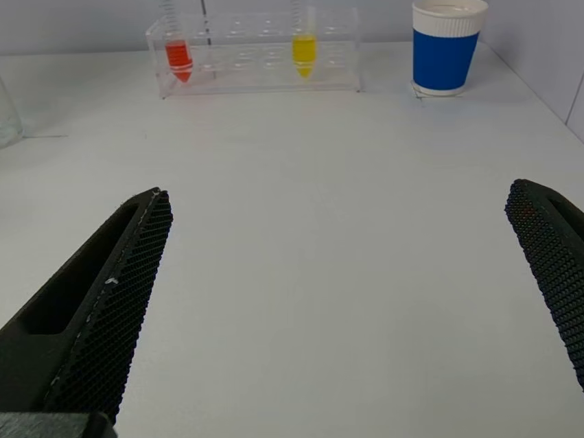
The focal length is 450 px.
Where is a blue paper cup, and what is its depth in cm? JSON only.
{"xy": [449, 16], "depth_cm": 44.0}
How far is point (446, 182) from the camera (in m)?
0.370
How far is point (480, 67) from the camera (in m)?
0.566
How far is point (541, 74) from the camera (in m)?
0.486
